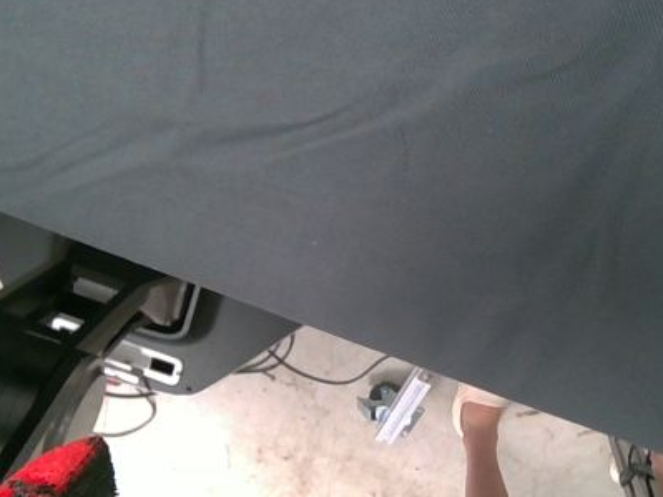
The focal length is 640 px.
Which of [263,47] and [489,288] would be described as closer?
[263,47]

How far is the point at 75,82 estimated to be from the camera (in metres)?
0.240

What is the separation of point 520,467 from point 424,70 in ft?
4.841

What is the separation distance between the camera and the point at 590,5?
204 mm

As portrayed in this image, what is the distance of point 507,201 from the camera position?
23.9 centimetres

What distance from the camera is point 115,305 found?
30.43 inches

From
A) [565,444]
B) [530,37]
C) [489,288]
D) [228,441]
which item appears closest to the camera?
[530,37]

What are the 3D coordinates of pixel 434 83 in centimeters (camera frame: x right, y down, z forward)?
(3.5, -5.6, 22.3)

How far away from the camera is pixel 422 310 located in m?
0.268

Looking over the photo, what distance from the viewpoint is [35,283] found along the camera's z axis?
0.751 m

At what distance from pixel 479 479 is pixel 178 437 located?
924 mm

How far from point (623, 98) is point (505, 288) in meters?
0.083

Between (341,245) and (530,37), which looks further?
(341,245)

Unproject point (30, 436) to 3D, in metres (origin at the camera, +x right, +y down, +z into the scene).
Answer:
(-0.226, 0.142, 0.481)

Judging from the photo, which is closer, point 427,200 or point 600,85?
point 600,85

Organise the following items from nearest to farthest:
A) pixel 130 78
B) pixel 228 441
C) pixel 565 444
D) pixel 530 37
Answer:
pixel 530 37 < pixel 130 78 < pixel 565 444 < pixel 228 441

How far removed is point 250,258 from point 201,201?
0.030 m

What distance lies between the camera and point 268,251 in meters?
0.264

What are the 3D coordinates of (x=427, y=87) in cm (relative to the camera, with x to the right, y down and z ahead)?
(3.3, -5.5, 22.4)

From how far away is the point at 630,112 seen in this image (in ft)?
0.710

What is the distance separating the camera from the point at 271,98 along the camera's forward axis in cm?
23.4

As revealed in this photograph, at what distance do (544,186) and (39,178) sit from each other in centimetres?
19.5

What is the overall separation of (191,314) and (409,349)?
2.436 ft
